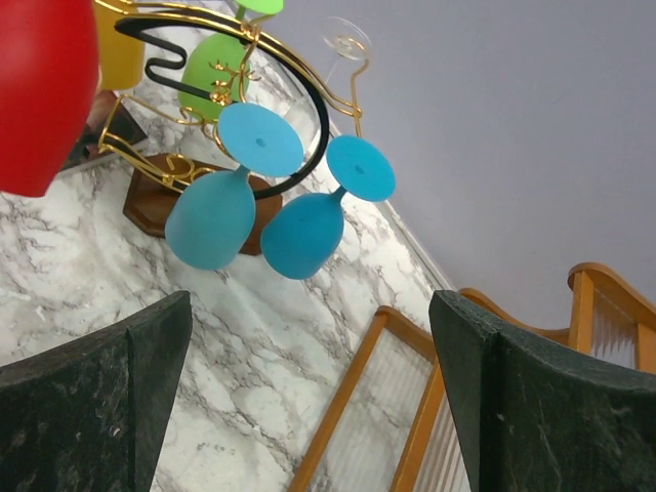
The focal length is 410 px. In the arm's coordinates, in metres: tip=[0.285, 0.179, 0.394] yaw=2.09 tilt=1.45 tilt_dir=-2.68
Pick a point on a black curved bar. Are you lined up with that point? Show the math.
Black curved bar: at (130, 26)
Going straight down, the gripper lands at: (173, 431)
Error right in the picture ≈ -0.122 m
Error up in the picture ≈ 0.279 m
Picture right, in the arm's axes = (cos(yaw), sin(yaw)) = (cos(2.09), sin(2.09)) = (-0.496, 0.868)
Picture up, in the arm's axes = (-sin(yaw), cos(yaw)) = (-0.868, -0.496)
Move = error right · picture right + error up · picture up = -0.122 · (-0.496, 0.868) + 0.279 · (-0.868, -0.496) = (-0.182, -0.244) m
New position = tip + move = (0.285, 0.179) + (-0.182, -0.244) = (0.103, -0.065) m
Length of the move = √((-0.182)² + (-0.244)²) = 0.304 m
Lined up (within 0.02 m)? 0.304 ≥ 0.02, so no
